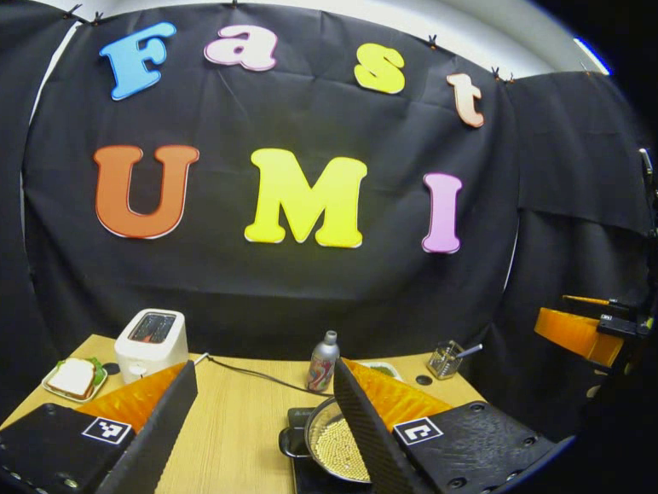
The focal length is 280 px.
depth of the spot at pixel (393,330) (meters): 0.942
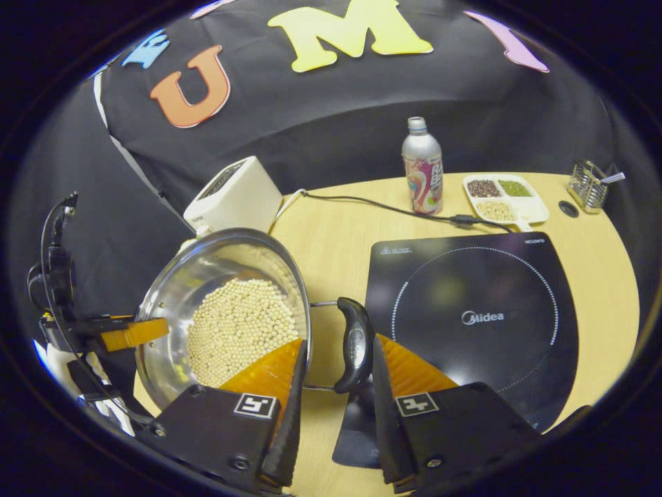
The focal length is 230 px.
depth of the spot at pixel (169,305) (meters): 0.231
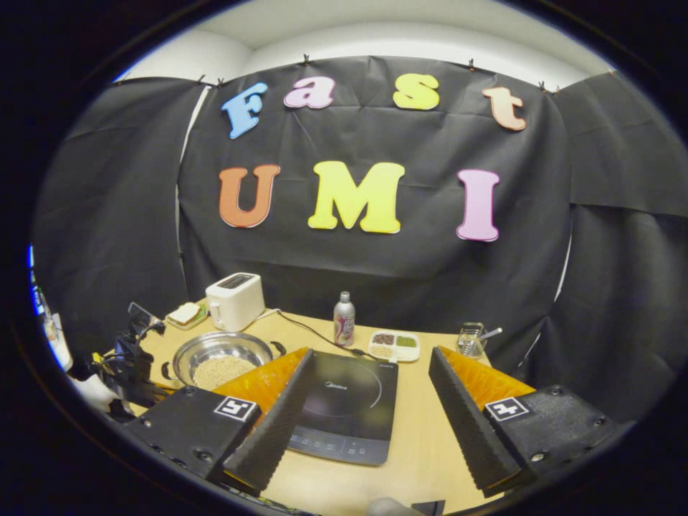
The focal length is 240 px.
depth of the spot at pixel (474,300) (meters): 0.756
